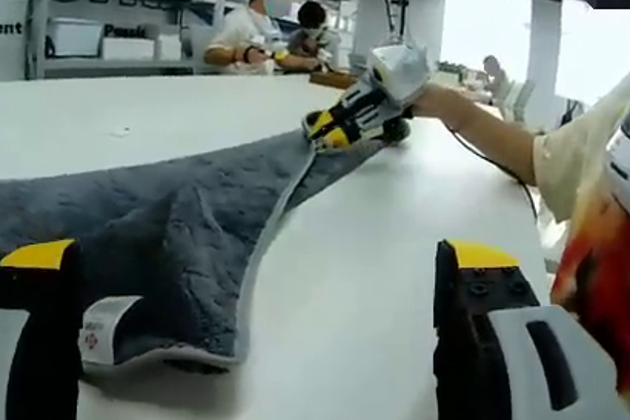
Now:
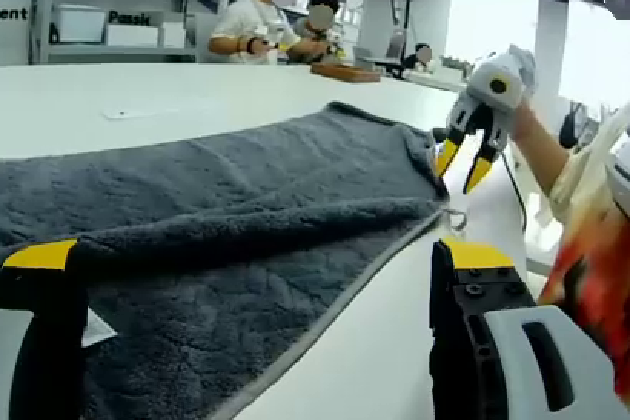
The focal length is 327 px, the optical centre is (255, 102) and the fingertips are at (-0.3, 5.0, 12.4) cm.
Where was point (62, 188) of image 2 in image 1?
[70, 210]
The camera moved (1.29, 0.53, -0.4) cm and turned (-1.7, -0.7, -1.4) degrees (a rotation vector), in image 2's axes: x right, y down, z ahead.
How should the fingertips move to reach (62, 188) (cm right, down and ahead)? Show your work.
Match in image 1: (70, 210)
Lens distortion: too large to triangulate
Estimated depth ≈ 25.7 cm
Right of the camera ≈ -17.9 cm
Down from the camera ≈ 7.9 cm
Offset = (right, down, depth) - fingertips = (-17.9, 7.9, 25.7) - (-0.3, 5.0, 12.4) = (-17.6, 2.9, 13.3) cm
Between the fingers? no
